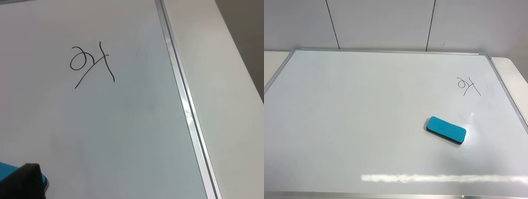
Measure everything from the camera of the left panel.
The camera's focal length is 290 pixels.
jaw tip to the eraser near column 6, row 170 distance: 356 mm
